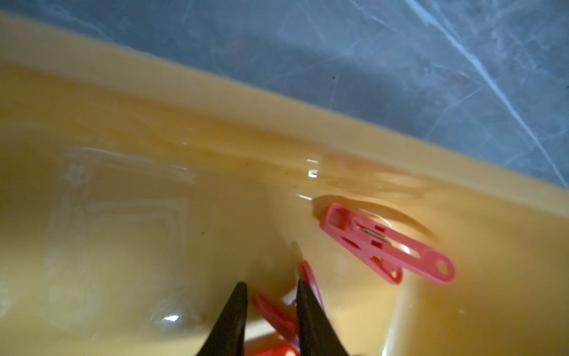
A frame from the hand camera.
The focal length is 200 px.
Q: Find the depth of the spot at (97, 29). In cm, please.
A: Roughly 8.4 centimeters.
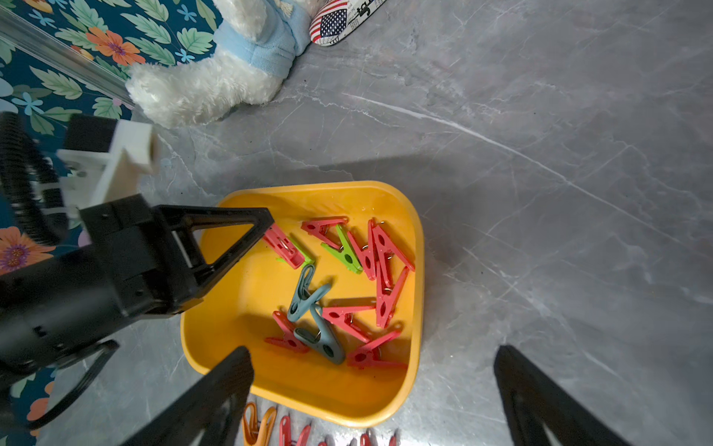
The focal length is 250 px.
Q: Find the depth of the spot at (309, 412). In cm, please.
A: Roughly 17.9 centimeters.
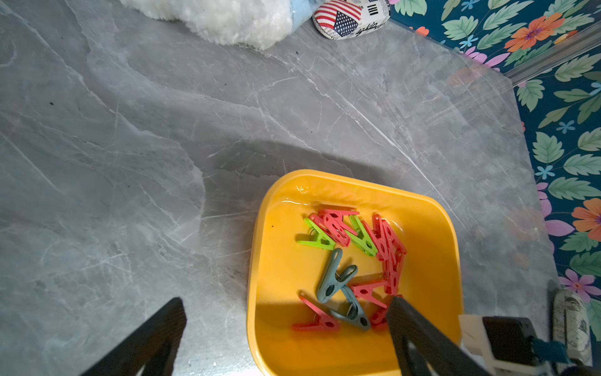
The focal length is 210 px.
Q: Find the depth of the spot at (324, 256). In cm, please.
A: Roughly 25.2 centimeters.
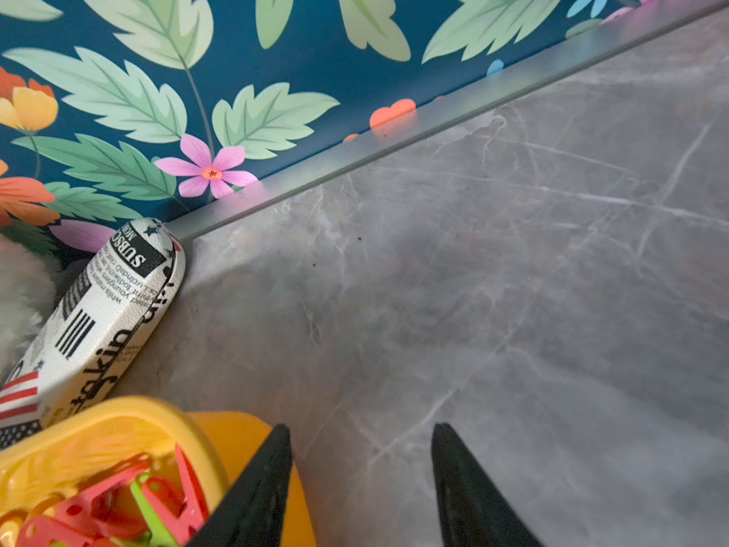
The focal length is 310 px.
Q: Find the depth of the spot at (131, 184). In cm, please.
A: Roughly 20.1 centimeters.
